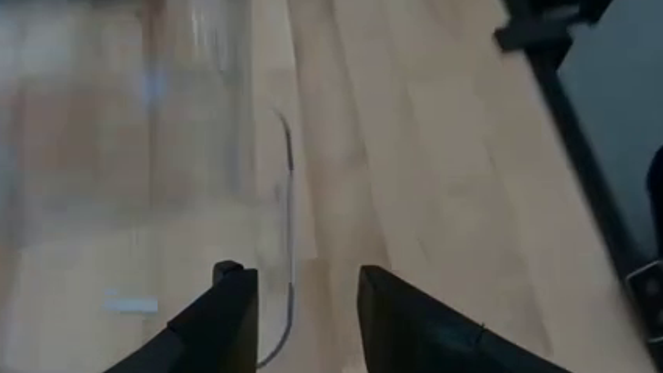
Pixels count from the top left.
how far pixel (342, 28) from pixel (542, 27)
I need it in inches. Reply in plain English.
Roughly 6.9 inches.
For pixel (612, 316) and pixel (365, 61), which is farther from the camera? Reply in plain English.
Pixel (365, 61).
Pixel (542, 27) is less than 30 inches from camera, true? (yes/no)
yes
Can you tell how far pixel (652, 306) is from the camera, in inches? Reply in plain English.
Its depth is about 13.3 inches.
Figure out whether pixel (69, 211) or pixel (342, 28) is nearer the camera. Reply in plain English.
I'd say pixel (69, 211).
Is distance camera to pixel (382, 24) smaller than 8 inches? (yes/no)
no
